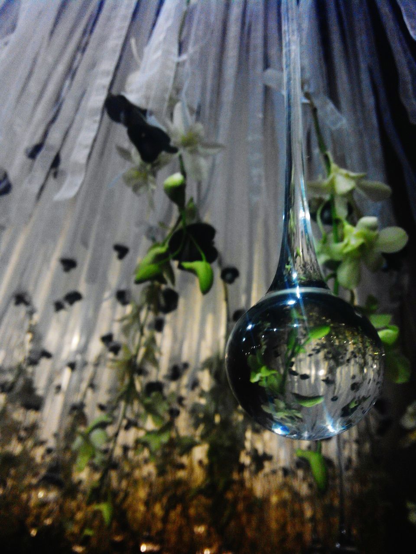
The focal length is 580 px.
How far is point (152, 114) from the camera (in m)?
0.456
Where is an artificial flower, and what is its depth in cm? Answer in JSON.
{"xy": [360, 248], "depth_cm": 42.0}
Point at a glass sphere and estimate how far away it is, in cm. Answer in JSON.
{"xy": [304, 364], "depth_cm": 24.9}
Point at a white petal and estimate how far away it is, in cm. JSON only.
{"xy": [391, 239], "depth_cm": 41.7}
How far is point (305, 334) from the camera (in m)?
0.253
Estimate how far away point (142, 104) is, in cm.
45.7
